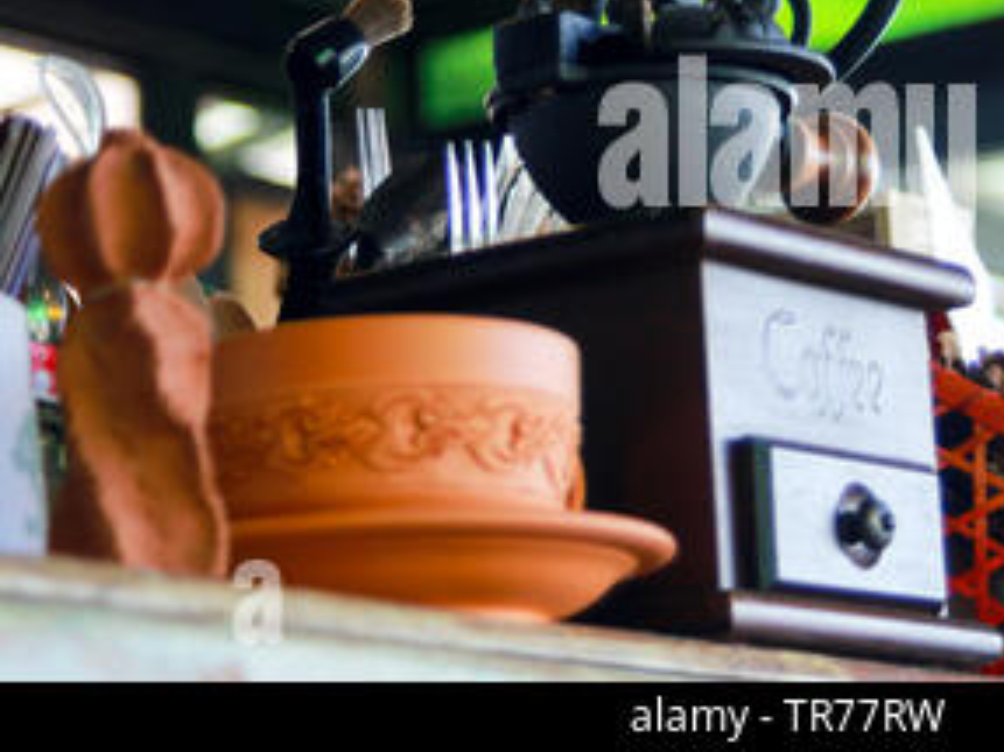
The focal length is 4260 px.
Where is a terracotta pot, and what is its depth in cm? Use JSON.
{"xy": [397, 417], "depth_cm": 116.2}
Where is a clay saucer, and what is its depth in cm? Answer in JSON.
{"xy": [463, 557], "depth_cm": 116.0}
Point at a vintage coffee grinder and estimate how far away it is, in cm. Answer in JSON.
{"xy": [718, 288], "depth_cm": 126.8}
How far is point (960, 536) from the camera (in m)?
1.413
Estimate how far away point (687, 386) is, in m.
1.257
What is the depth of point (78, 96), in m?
1.300
